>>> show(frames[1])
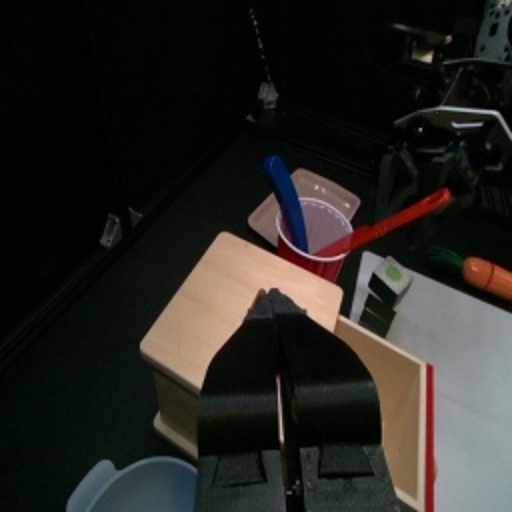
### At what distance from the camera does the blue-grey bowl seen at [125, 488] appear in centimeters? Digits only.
24.8

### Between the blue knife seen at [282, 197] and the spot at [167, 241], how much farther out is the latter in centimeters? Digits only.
11.3

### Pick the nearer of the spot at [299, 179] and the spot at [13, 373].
spot at [13, 373]

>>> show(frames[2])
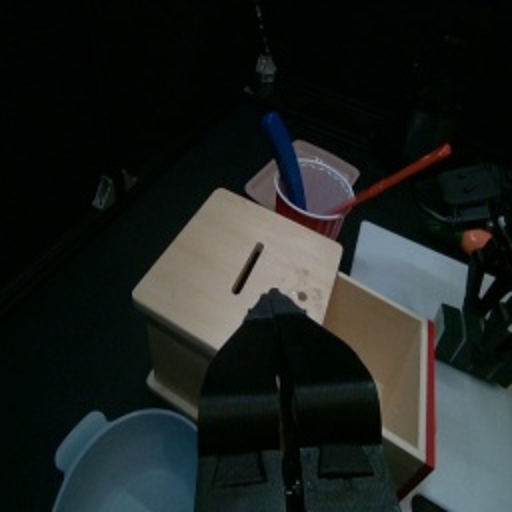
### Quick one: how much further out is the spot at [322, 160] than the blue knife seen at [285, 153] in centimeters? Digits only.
25.5

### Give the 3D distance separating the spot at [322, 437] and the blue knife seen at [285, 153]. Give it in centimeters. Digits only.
31.6

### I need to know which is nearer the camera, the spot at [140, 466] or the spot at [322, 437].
spot at [322, 437]

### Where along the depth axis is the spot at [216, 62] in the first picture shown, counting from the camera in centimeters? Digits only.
60.3

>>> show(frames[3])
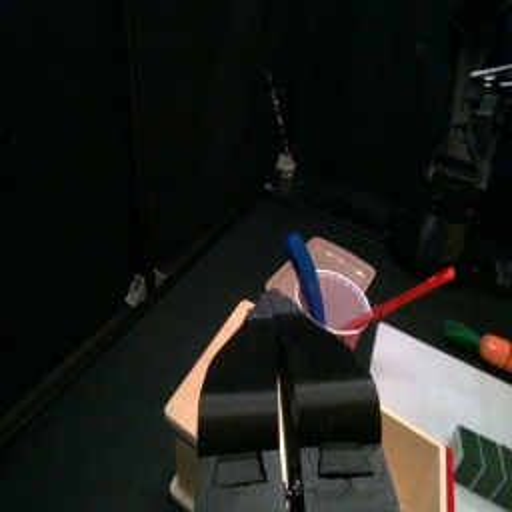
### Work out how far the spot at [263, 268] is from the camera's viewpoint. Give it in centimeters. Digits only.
58.6

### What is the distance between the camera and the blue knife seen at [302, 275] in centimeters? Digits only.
38.8

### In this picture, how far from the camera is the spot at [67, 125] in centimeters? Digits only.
32.2

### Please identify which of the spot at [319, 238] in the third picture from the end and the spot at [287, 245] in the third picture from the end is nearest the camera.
spot at [287, 245] in the third picture from the end

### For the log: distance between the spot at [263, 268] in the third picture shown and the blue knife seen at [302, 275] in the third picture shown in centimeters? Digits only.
20.3

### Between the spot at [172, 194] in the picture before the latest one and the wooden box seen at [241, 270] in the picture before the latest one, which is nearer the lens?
wooden box seen at [241, 270] in the picture before the latest one

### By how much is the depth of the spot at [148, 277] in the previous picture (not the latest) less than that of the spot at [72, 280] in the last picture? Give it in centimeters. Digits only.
12.1

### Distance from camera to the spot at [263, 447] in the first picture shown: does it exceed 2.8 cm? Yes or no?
yes

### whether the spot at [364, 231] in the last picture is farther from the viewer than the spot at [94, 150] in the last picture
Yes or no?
yes

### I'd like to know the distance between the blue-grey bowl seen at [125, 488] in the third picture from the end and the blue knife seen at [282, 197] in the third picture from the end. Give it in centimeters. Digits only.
26.9

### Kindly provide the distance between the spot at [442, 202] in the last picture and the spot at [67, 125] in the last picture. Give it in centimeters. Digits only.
66.2

